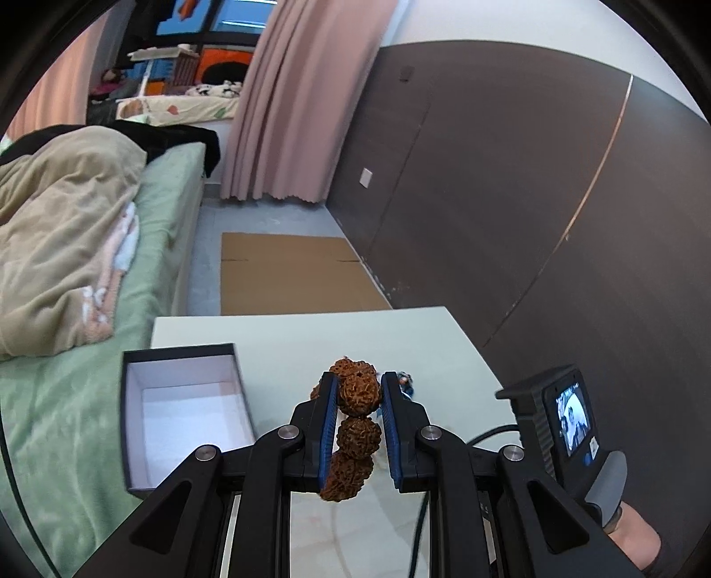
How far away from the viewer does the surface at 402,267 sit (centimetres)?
110.0
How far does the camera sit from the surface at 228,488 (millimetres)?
61
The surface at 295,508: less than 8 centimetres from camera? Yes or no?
no
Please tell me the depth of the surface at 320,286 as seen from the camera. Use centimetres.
113.0
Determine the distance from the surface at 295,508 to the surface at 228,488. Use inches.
6.4
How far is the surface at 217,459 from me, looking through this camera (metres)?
0.061
